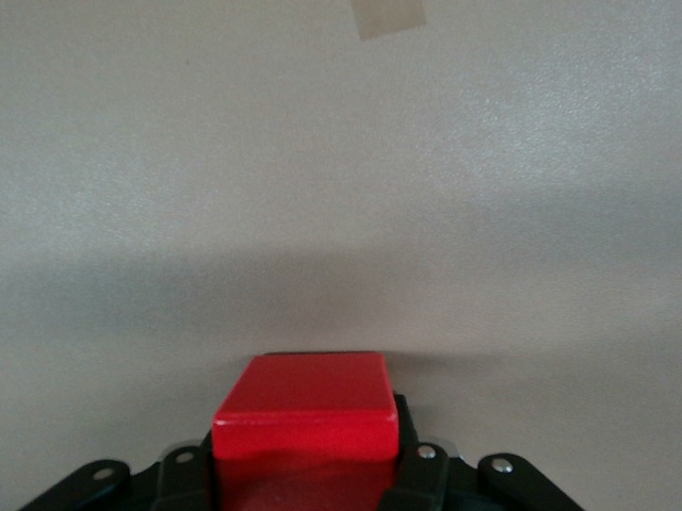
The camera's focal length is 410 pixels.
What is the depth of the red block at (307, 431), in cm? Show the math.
Actual size ≈ 5.0 cm
Edge pixels: (212, 431), (398, 431)
Size in pixels = 398 − 212 = 186 px
Depth = focal length × actual size / size in pixels = 410 × 5.0 / 186 = 11.0 cm
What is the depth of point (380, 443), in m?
0.110
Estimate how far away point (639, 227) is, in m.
0.143
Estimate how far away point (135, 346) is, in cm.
15.2
